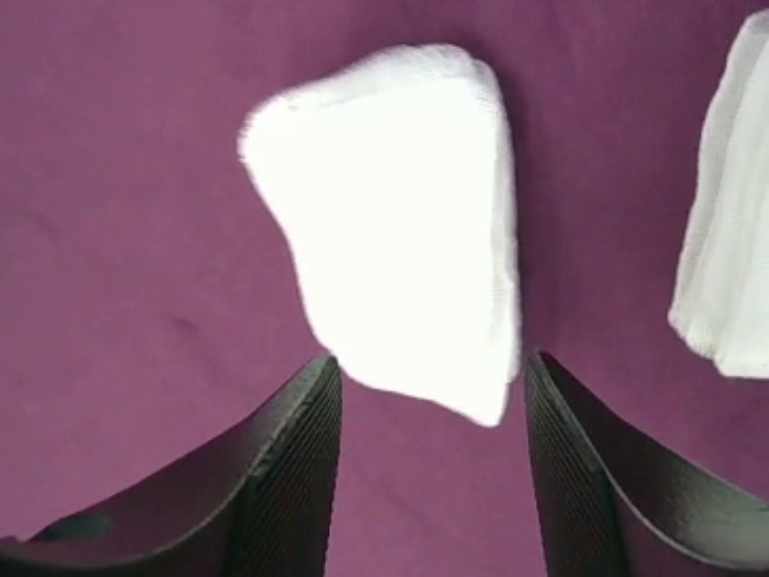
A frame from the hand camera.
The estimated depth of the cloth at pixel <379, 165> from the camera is 6.5 in.
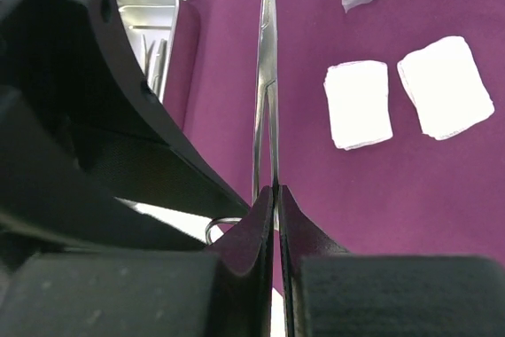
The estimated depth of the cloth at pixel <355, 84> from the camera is 11.5 in.
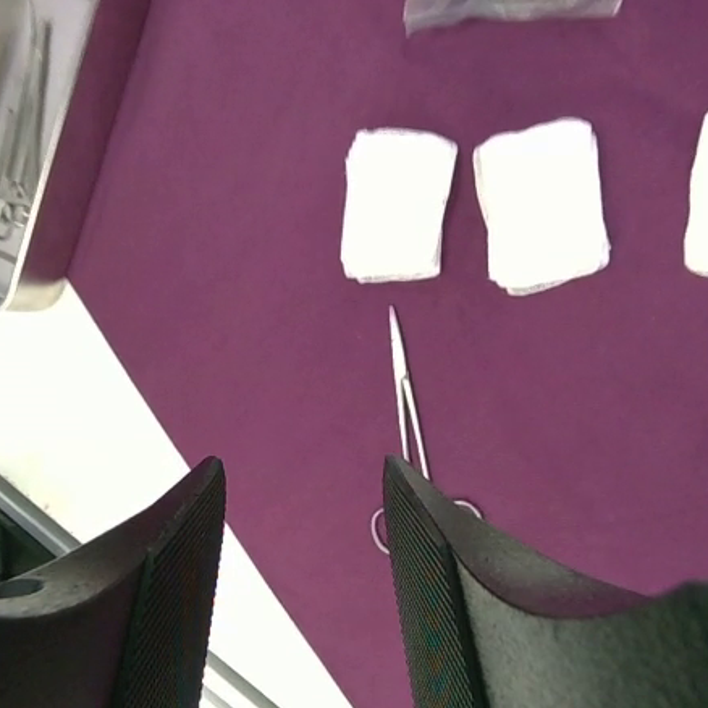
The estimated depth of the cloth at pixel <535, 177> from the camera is 11.0 in.
